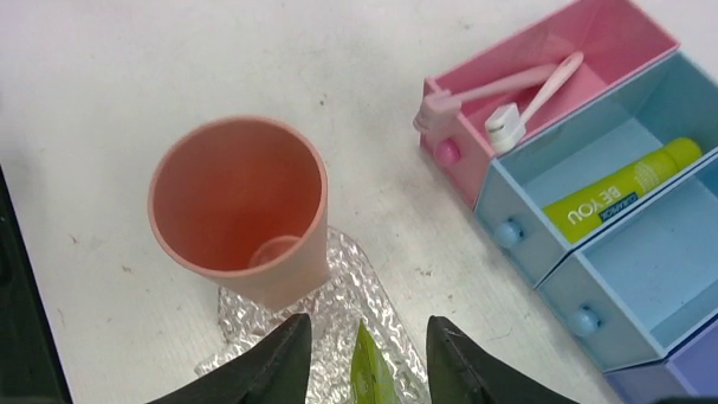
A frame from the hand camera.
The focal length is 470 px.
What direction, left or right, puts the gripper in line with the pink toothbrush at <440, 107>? right
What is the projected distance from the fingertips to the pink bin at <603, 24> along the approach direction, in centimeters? 29.5 centimeters
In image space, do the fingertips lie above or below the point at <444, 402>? above
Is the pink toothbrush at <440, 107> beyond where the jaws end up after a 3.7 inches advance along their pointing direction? yes
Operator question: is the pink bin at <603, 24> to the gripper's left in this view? no
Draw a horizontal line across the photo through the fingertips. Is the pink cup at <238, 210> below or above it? above
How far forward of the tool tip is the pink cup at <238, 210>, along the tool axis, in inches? 5.5 inches
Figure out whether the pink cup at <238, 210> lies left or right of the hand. left
